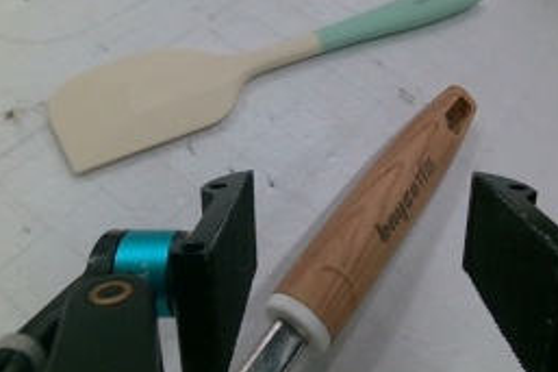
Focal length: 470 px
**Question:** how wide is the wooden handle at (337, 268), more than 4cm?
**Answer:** No

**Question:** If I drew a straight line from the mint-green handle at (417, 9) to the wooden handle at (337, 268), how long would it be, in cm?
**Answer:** 14.4cm

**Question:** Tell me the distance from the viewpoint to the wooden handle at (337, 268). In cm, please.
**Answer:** 12.7cm

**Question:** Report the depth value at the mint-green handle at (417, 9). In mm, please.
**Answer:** 218mm

